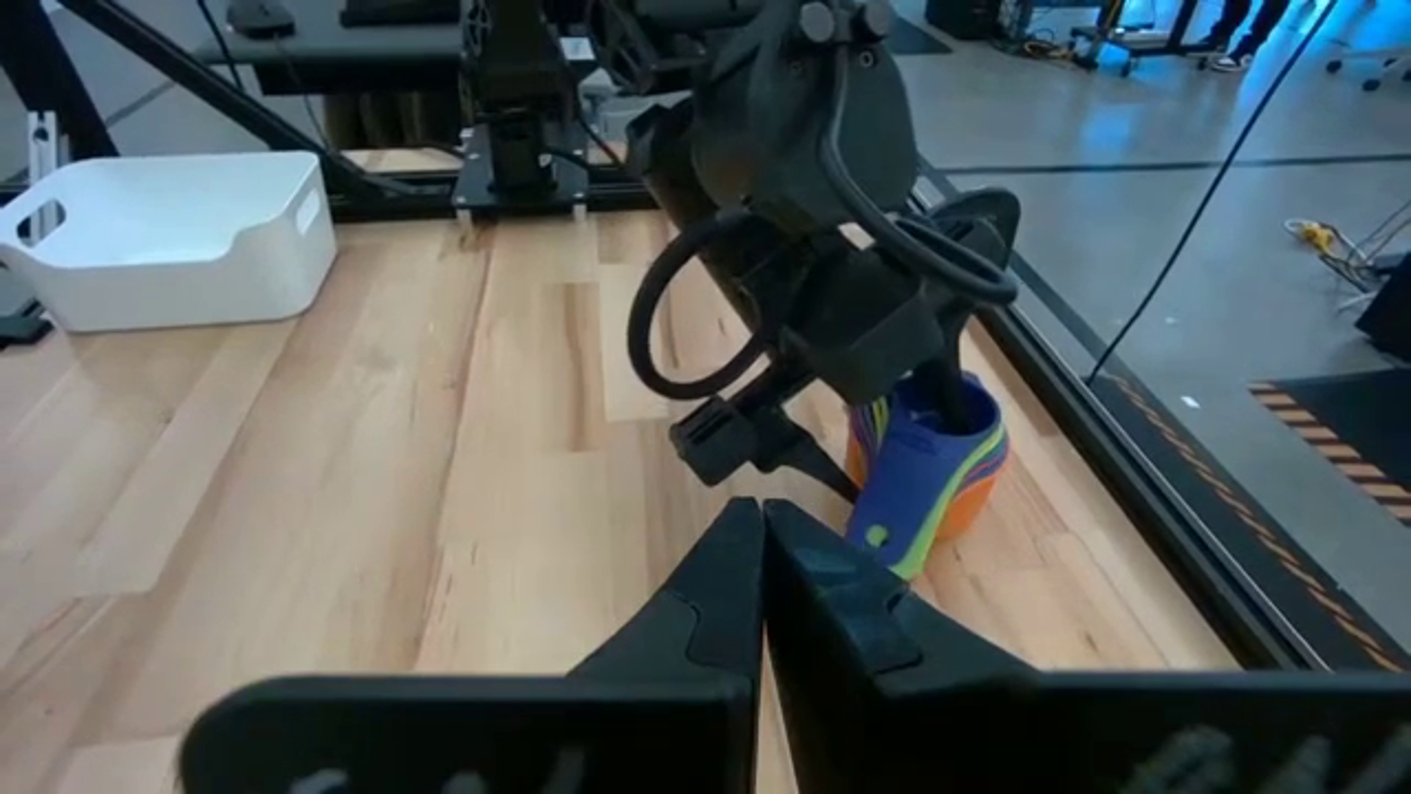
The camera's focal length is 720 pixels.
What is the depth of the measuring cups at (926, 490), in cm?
36.7
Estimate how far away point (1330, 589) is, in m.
1.37
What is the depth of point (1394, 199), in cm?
275.4
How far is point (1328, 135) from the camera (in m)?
3.27
